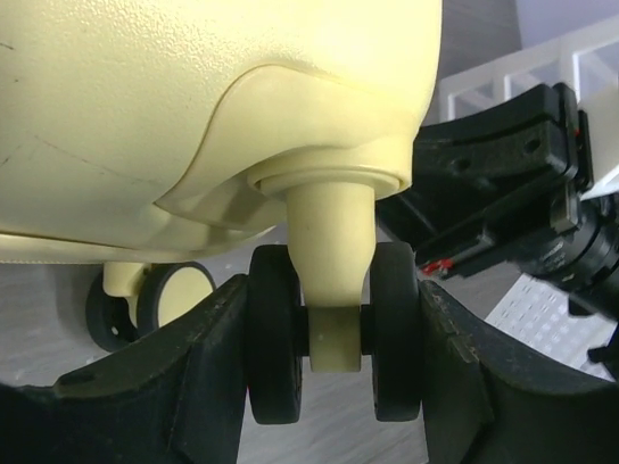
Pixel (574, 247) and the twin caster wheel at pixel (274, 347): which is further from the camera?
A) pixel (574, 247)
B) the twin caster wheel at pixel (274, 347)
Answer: A) pixel (574, 247)
